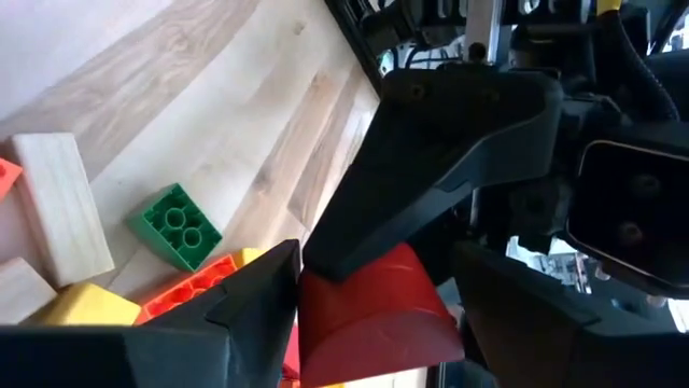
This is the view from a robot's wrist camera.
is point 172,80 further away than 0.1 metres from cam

Yes.

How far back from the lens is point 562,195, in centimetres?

13.1 centimetres, roughly.

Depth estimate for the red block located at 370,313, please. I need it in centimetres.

About 7.5 centimetres.

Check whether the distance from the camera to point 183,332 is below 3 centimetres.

No.

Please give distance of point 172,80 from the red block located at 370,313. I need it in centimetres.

About 24.3 centimetres apart.

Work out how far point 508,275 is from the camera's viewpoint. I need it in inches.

About 3.2 inches from the camera.

